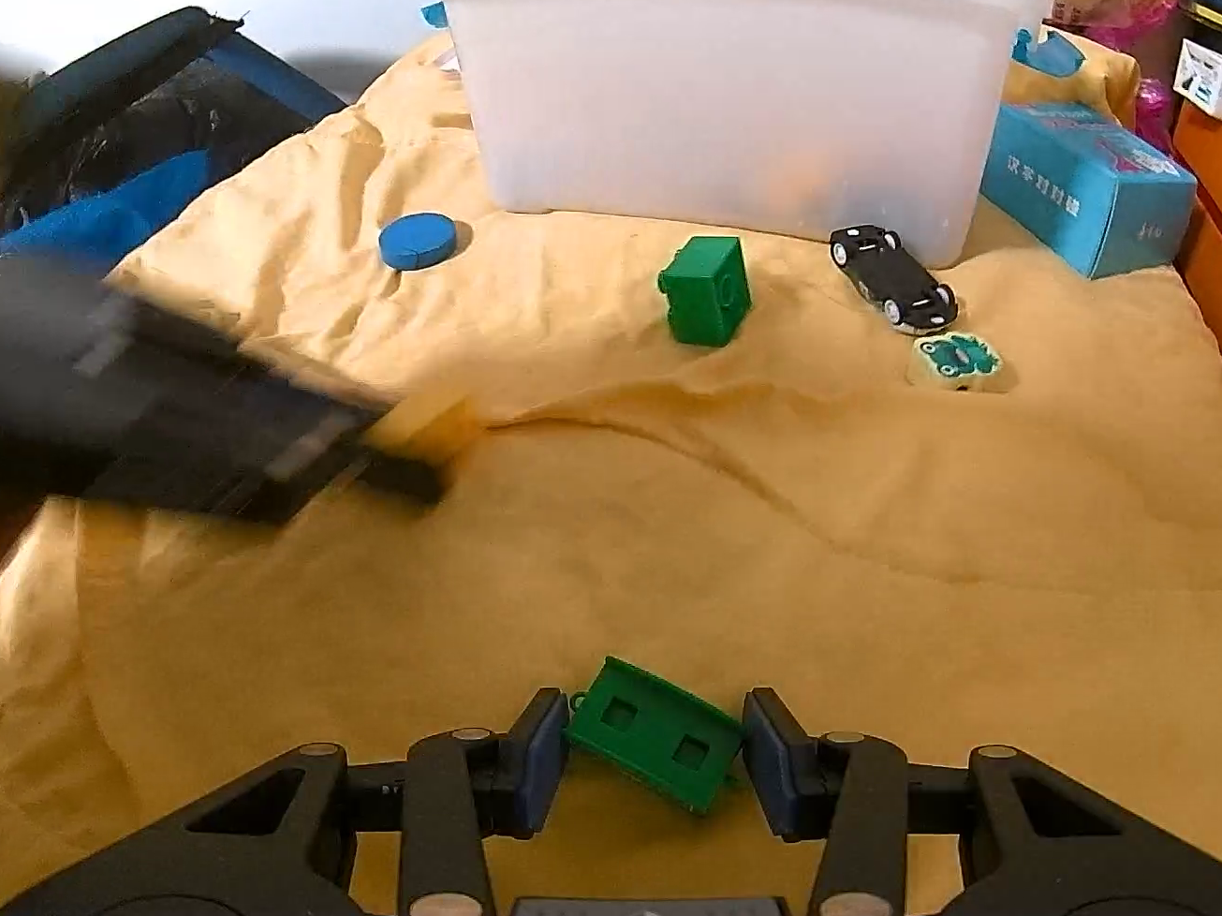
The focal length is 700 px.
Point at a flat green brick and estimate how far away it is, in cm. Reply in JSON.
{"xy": [655, 745], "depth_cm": 13.8}
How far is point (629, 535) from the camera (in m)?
0.195
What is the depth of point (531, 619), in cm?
18.1
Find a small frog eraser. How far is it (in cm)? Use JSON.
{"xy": [957, 361], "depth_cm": 21.8}
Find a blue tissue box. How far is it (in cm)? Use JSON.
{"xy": [1086, 187], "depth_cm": 25.9}
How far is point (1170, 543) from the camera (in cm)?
17.6
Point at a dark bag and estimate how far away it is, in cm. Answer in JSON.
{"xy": [131, 131], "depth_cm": 65.5}
